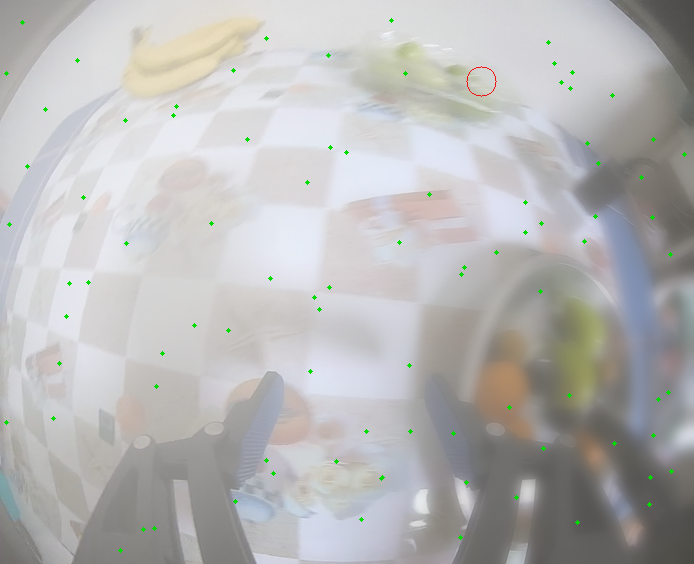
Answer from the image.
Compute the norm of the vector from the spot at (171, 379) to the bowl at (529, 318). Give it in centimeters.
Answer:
26.2 cm
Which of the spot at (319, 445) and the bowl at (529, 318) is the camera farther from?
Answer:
the bowl at (529, 318)
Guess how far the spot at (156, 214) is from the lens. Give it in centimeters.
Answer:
16.4 cm
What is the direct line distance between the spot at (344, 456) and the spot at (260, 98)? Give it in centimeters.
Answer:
33.0 cm
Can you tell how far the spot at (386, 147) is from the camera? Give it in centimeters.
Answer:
20.2 cm
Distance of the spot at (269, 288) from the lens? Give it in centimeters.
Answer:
16.1 cm
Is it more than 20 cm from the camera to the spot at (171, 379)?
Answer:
no
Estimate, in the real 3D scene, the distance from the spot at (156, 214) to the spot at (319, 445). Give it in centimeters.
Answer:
21.1 cm
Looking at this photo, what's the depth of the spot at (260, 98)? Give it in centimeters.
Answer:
20.7 cm
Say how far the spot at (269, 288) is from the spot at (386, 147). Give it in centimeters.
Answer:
15.7 cm
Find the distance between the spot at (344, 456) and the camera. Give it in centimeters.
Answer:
14.1 cm
